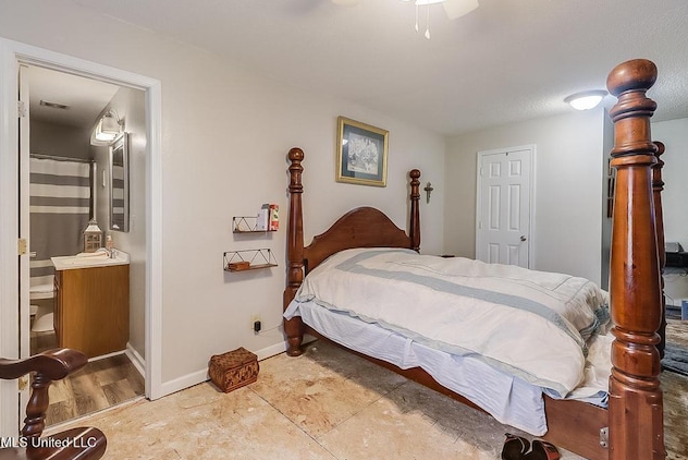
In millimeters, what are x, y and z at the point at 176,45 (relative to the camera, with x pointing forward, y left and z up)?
(2105, 1122, 1240)

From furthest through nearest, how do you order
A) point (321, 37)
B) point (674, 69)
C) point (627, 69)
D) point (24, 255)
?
point (674, 69) > point (321, 37) > point (24, 255) > point (627, 69)

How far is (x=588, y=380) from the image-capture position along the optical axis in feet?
4.14

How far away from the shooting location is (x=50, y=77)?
8.65 feet

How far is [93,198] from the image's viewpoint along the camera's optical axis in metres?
4.01

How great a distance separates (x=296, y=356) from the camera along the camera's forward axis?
266 centimetres

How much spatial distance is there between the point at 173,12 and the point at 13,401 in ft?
7.46

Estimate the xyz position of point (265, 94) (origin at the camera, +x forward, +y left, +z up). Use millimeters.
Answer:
(2571, 648, 1114)

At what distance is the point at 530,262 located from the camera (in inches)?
147

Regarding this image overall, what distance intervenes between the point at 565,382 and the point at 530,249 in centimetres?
291

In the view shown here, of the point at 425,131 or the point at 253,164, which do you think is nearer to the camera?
the point at 253,164

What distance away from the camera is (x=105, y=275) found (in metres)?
2.71

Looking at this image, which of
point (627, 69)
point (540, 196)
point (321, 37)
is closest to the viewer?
point (627, 69)

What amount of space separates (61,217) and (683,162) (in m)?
7.74

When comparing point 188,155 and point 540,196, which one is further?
point 540,196

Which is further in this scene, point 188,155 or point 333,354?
point 333,354

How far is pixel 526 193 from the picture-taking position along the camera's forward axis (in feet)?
12.4

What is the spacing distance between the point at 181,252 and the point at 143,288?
2.01ft

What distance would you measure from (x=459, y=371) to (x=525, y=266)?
2.78 m

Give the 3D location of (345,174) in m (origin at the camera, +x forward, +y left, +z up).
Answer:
(3.18, -0.02, 0.56)

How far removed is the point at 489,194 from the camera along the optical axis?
408 centimetres

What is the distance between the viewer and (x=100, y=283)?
8.81ft

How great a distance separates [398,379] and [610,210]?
3123mm
